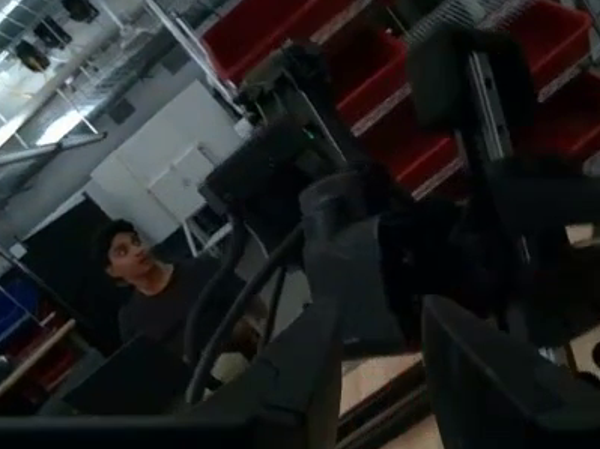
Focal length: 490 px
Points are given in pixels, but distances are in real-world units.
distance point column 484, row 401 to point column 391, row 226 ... 10.1 cm
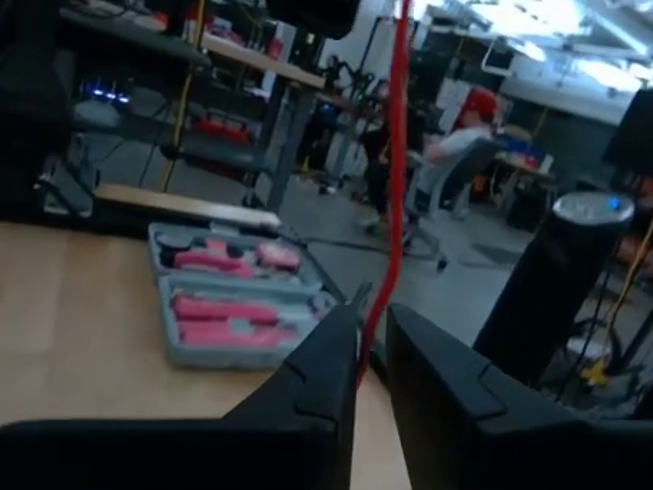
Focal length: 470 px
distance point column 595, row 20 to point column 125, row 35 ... 507.7 cm
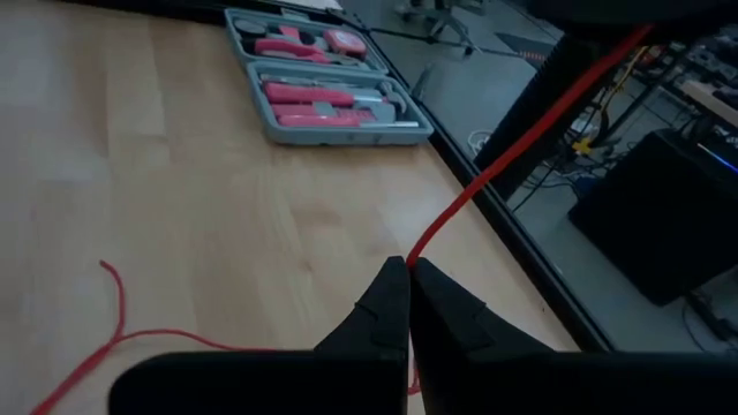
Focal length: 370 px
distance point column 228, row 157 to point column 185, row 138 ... 4.2 cm
